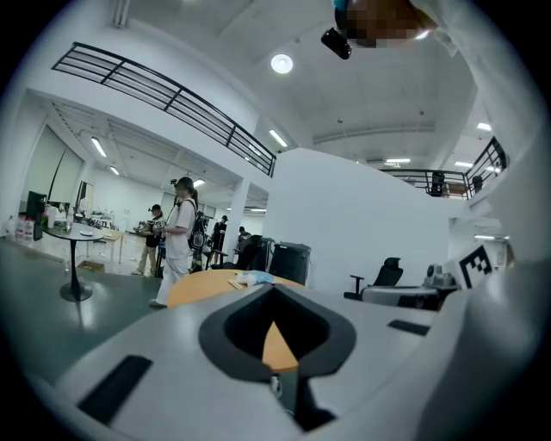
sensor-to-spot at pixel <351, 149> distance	4.62m
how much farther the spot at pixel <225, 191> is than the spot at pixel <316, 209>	1.54m
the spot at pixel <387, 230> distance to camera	1.71m
